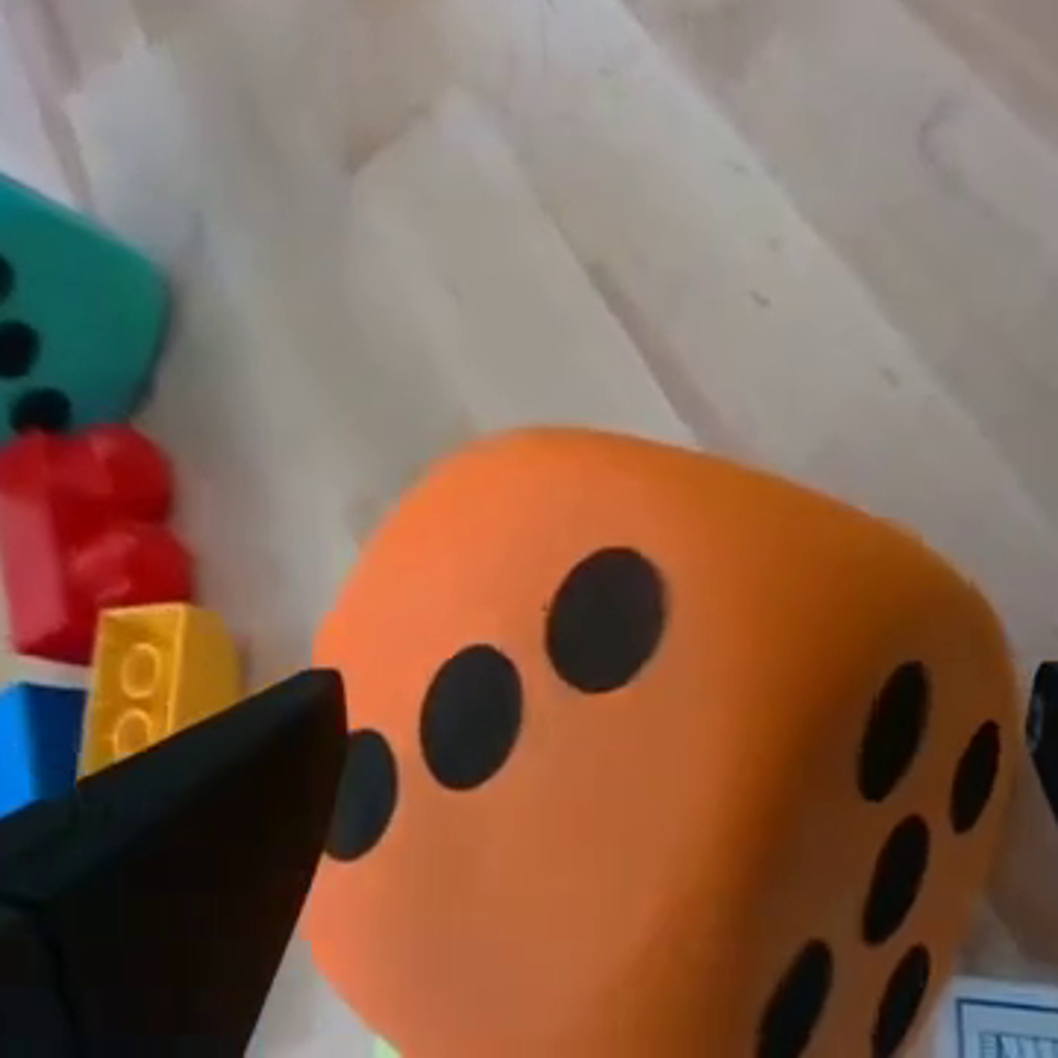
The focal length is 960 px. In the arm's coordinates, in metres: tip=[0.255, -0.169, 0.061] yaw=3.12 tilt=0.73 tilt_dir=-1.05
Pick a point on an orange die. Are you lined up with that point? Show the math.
Orange die: at (668, 739)
Spot straight below the gripper: (689, 705)
Offset right in the image ~ 0.004 m
Offset up in the image ~ -0.005 m
Image right, in the arm's axes = (cos(yaw), sin(yaw)) = (cos(3.12), sin(3.12)) = (-1.000, 0.022)
Image up, in the arm's axes = (-sin(yaw), cos(yaw)) = (-0.022, -1.000)
Move = offset right * image right + offset up * image up = 0.004 * (-1.000, 0.022) + (-0.005) * (-0.022, -1.000) = (-0.004, 0.005) m
Goal = tip + move = (0.255, -0.169) + (-0.004, 0.005) = (0.251, -0.164) m
Distance to move = sqrt((-0.004)**2 + 0.005**2) = 0.006 m
Lined up (within 0.02 m)? 0.006 < 0.02, so yes
